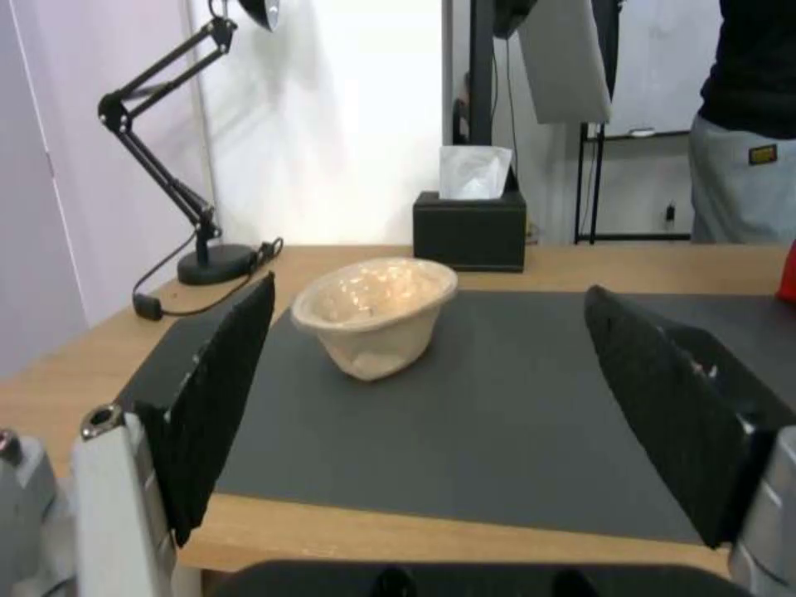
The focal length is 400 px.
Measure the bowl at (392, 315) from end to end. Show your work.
Actual size ≈ 13.9 cm
Edge pixels: (344, 267), (424, 347)
Apparent size = √((424 - 344)² + (347 - 267)²) = 113 px
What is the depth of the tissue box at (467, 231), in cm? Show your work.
Actual size ≈ 19.9 cm
Edge pixels: (413, 231), (525, 231)
Apparent size = 525 - 413 = 112 px
Distance from the camera = focal length · actual size / apparent size = 400 · 19.9 / 112 = 71.1 cm
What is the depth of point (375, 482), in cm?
35.0
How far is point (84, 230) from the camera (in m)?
1.00
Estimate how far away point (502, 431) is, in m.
0.39
